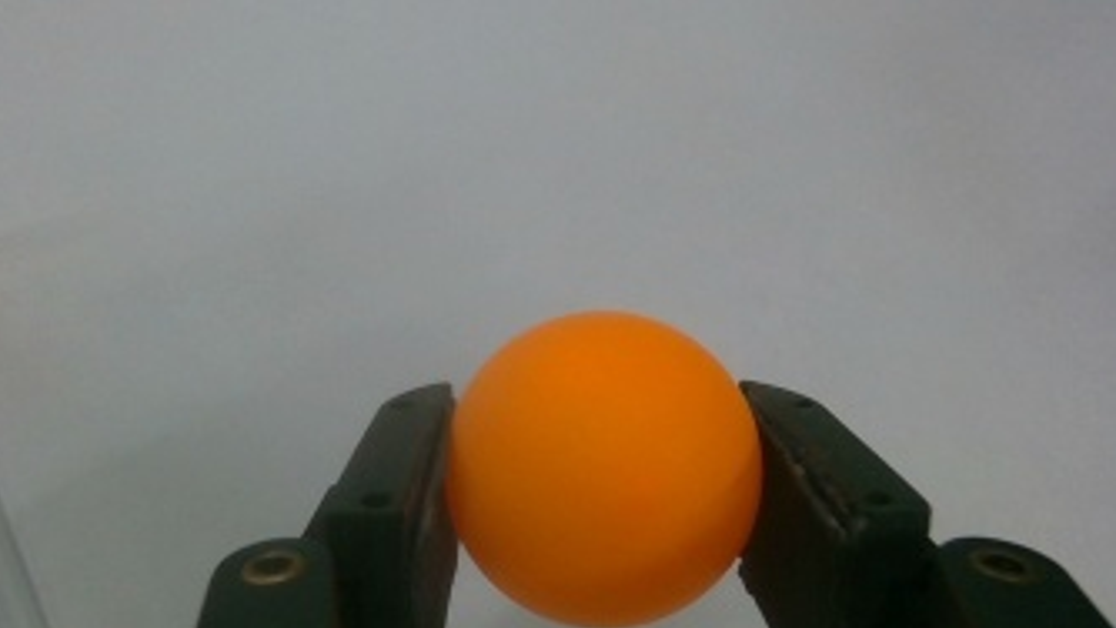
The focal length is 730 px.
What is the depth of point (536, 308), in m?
0.216
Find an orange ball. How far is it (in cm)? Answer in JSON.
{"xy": [606, 439], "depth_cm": 7.0}
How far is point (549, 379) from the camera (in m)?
0.074
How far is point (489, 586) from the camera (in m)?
0.172
